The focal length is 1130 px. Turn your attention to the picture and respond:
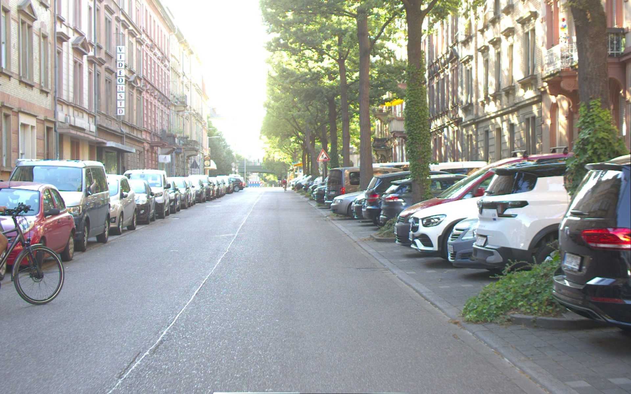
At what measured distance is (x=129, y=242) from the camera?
26970 mm

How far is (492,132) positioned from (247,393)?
4971cm

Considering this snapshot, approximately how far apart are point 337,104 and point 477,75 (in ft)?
40.9

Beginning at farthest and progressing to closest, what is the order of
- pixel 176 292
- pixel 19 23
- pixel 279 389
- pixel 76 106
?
1. pixel 76 106
2. pixel 19 23
3. pixel 176 292
4. pixel 279 389

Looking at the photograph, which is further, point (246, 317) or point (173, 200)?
point (173, 200)

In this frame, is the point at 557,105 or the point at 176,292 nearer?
the point at 176,292

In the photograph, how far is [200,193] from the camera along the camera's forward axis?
2230 inches

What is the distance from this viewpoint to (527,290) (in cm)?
1160

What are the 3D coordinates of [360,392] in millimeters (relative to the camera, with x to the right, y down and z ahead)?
(337, 1413, 8032)

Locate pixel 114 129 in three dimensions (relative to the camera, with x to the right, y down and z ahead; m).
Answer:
(-11.09, -3.50, 62.65)

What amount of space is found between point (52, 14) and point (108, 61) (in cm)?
1316

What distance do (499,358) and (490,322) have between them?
1786mm

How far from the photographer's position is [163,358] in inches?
373

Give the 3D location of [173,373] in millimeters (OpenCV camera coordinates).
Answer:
(-1088, 1399, 8762)

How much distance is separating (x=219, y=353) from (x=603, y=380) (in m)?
3.32

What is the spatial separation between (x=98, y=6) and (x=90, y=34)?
3.36 meters

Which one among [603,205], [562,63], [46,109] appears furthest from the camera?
[46,109]

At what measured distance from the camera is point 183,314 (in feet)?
41.0

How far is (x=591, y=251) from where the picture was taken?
950 cm

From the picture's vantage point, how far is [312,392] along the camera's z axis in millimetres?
8057

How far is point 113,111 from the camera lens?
62.4 meters

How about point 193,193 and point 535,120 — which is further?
point 193,193

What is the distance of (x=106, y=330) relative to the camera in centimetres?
1139
